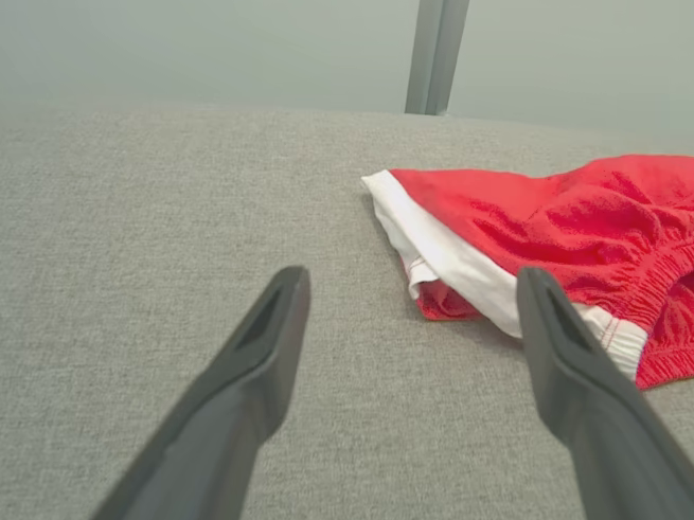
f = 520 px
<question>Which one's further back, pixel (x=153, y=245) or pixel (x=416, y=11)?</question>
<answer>pixel (x=416, y=11)</answer>
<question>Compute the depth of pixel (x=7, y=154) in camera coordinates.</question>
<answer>approximately 34.6cm</answer>
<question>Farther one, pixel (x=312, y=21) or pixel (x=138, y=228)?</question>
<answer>pixel (x=312, y=21)</answer>
